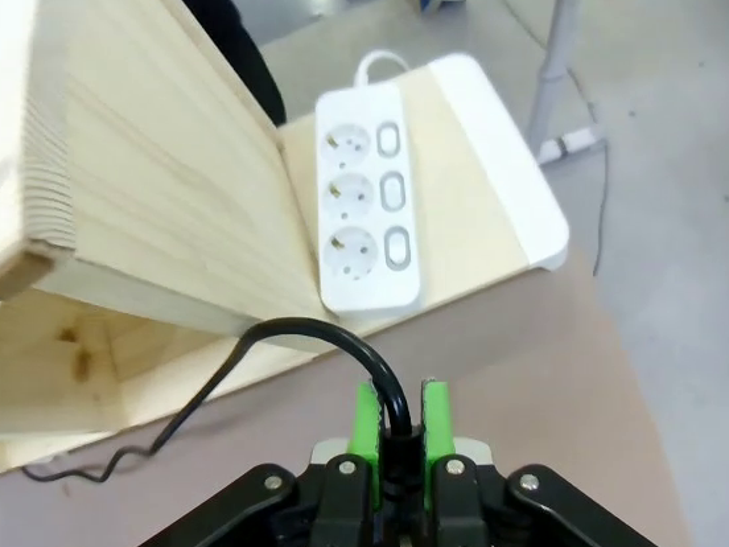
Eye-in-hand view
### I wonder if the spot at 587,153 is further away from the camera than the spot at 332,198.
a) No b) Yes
b

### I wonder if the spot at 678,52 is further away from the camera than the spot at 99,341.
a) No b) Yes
b

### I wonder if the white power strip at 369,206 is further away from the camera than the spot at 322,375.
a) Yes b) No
b

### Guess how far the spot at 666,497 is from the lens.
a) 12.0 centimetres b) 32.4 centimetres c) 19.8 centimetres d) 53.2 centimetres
b

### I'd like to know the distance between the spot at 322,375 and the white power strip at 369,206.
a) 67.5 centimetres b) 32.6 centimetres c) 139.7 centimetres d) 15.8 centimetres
d

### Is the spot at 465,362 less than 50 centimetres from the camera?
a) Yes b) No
a

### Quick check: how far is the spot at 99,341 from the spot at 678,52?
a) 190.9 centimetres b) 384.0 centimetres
a

